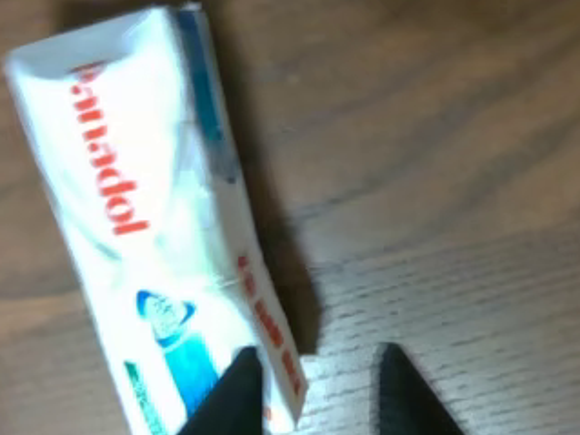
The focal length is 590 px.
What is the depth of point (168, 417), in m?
0.16
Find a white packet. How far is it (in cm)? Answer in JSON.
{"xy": [113, 82], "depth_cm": 14.6}
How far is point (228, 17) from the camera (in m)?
0.17
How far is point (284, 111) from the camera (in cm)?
17.4
